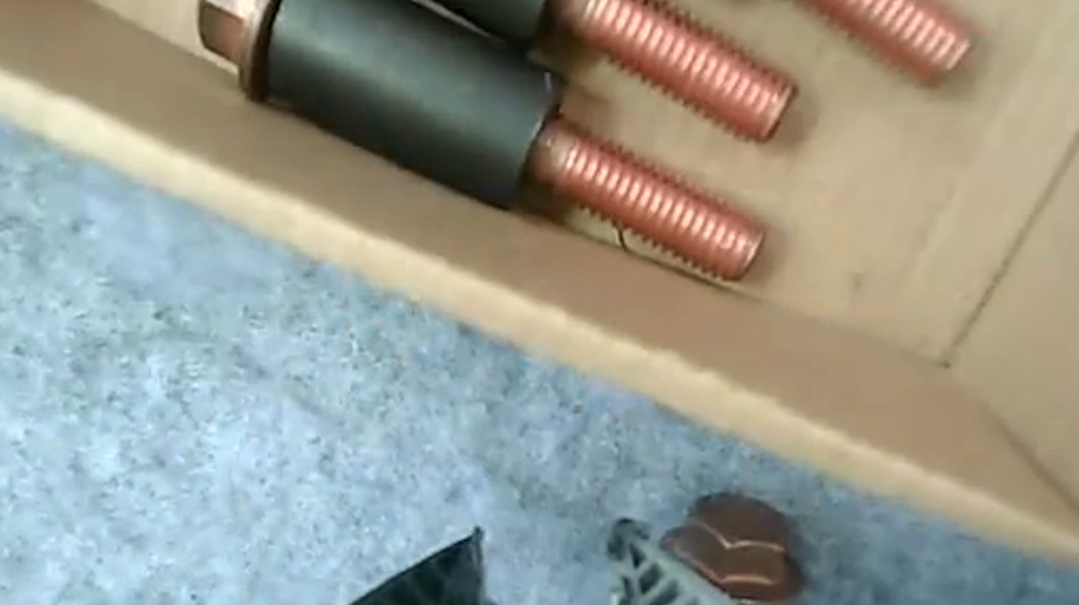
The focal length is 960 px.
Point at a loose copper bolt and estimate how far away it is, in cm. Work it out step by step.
Location: (733, 544)
Endpoints: (691, 508), (801, 586)
Apparent span = sqrt((801 - 691)**2 + (586 - 508)**2) = 135 px
True span ~ 1.8 cm
Depth = focal length * true span / apparent span = 960 * 1.8 / 135 = 12.8 cm
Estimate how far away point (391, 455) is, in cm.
14.9
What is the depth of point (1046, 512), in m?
0.09
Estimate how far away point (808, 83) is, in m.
0.12
